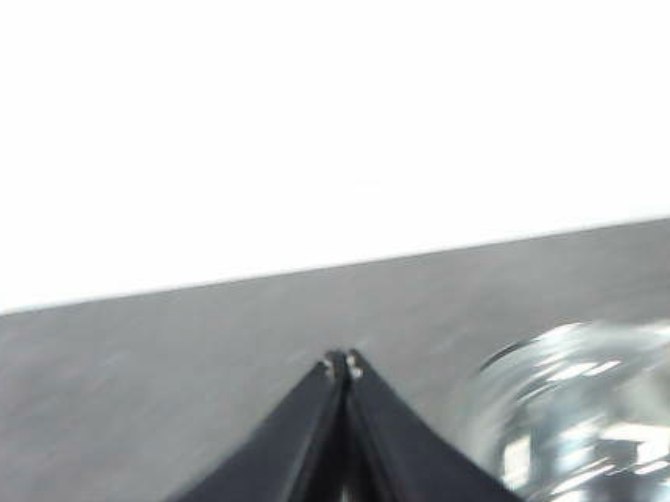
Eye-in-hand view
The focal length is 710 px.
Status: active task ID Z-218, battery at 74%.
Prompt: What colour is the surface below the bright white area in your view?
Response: The surface is grey.

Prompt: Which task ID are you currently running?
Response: The active task ID is Z-218.

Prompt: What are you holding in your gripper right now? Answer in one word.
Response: Nothing

Prompt: Range to the spot at (642, 407), in inches? Reply in plain English.
Response: Estimated at 13 inches.

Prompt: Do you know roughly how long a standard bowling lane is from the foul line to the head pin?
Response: It is about 18.3 metres, or 60 feet, long.

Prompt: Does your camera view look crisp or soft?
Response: It looks soft and blurry, with little fine detail.

